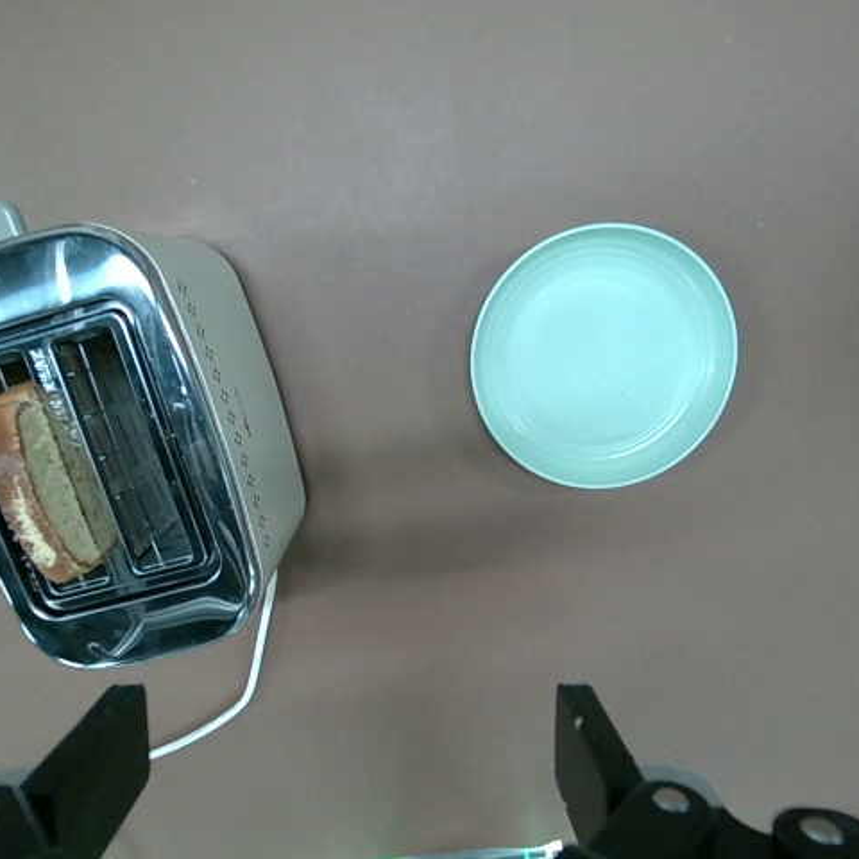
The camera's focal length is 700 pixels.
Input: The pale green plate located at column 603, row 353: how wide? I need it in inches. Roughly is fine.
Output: ~8 inches.
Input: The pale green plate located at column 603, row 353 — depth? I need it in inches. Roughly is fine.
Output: ~21 inches.
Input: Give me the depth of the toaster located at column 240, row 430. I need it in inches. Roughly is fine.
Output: ~17 inches.
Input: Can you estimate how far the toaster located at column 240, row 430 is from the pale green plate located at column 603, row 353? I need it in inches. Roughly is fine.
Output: ~11 inches.
